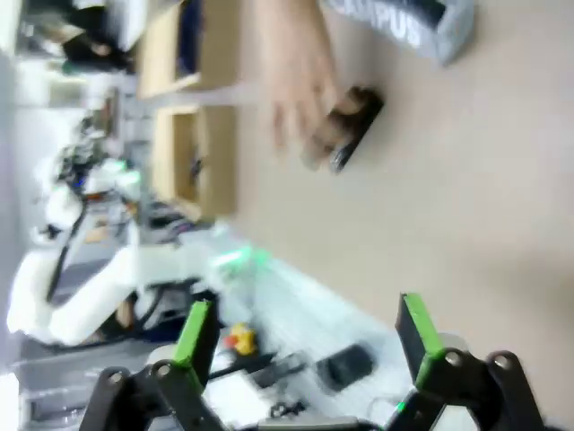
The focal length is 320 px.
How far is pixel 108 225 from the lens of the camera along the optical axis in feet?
9.034

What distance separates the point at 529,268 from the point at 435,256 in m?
0.111

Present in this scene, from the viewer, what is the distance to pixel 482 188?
0.282 m

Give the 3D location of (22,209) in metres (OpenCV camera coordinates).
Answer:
(-4.474, -0.222, 4.243)

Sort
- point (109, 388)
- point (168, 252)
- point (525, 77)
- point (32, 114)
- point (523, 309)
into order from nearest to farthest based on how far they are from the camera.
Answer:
point (109, 388)
point (525, 77)
point (523, 309)
point (168, 252)
point (32, 114)

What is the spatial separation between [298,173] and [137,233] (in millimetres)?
2179

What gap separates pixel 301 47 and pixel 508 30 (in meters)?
0.212

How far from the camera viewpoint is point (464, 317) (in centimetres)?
31.3

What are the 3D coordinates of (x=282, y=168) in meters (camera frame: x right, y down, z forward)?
(-0.008, -0.092, 0.547)

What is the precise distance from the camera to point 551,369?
224 mm

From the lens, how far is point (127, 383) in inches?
3.54

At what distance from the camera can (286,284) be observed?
0.832 meters

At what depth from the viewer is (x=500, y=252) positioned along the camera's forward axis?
0.274m

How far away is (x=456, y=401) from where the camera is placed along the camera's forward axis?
80mm

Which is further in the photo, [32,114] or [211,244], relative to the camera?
[32,114]

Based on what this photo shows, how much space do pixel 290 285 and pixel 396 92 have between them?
0.580m

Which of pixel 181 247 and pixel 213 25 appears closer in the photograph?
pixel 213 25

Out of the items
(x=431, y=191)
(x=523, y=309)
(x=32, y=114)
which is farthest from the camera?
(x=32, y=114)

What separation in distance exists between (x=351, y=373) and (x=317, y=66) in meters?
0.545

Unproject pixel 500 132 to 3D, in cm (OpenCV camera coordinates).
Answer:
(20.4, -8.6, 25.6)

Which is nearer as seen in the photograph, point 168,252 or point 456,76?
point 456,76

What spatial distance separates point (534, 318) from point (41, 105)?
6.066 m

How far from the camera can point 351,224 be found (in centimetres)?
43.9
